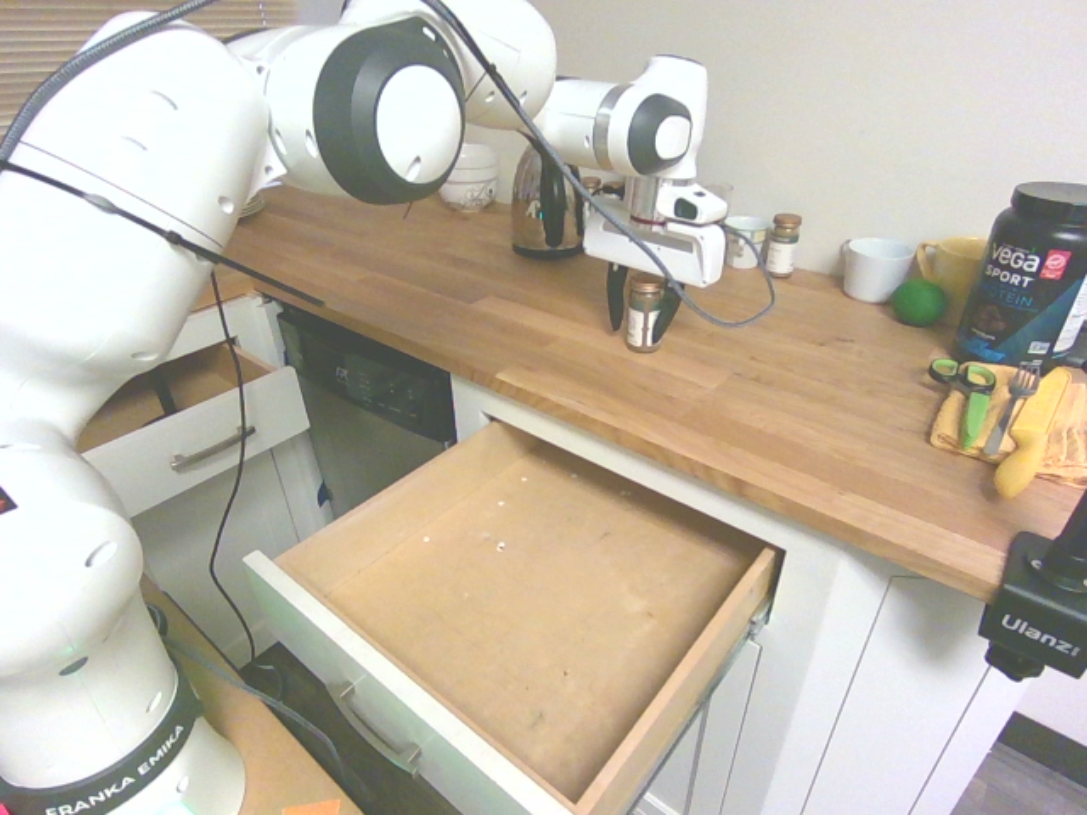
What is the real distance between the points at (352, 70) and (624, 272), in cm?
58.3
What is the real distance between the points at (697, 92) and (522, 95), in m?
0.312
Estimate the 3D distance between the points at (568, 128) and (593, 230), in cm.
18.2
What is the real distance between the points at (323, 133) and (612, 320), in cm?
59.7
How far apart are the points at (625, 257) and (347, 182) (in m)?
0.529
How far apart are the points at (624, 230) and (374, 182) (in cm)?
52.6
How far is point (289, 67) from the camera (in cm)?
40.3
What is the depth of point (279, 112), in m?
0.412
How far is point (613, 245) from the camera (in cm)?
89.5
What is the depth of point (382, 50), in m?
0.382
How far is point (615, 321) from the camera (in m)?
0.946
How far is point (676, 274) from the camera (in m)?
0.847
